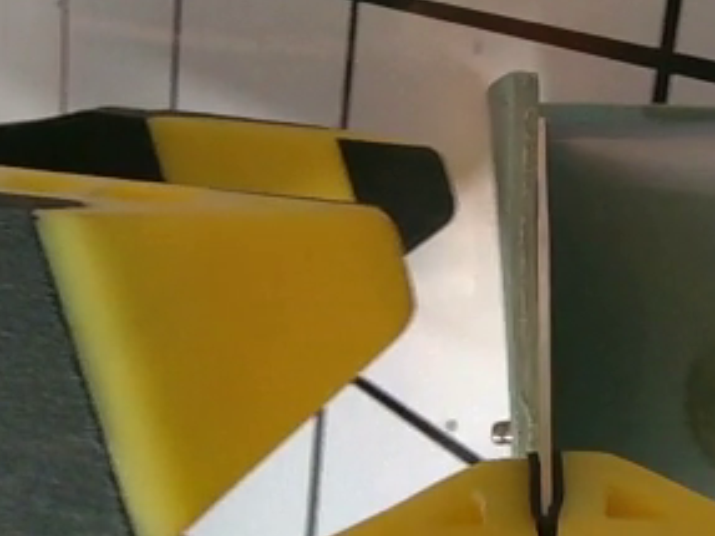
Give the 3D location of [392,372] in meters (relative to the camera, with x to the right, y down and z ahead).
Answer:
(0.009, 0.026, 0.256)

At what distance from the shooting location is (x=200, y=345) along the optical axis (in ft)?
0.343

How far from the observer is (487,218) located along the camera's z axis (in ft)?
0.713

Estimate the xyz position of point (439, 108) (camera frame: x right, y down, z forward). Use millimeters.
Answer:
(19, -37, 226)

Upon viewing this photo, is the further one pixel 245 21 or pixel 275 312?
pixel 245 21

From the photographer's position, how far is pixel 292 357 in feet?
0.363

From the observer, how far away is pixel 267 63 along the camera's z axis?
28.7cm

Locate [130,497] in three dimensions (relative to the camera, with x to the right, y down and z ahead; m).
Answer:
(-0.021, 0.022, 0.103)

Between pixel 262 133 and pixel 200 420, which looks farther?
pixel 262 133

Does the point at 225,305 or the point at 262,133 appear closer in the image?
the point at 225,305

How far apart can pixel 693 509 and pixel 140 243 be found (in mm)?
57

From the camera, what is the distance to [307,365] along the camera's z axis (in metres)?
0.112

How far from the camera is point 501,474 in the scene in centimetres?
8.7

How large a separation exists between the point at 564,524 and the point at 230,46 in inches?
9.79

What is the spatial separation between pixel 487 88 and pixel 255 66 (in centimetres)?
10.1

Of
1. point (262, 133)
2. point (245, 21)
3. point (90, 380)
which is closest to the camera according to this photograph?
point (90, 380)

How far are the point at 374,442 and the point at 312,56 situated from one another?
0.104 m

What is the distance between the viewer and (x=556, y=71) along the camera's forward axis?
0.636 feet

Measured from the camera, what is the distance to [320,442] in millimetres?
290

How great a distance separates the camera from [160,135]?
18.6 centimetres

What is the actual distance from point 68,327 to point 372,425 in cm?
17.3

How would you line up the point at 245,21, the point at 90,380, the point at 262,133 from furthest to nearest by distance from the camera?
the point at 245,21 > the point at 262,133 > the point at 90,380
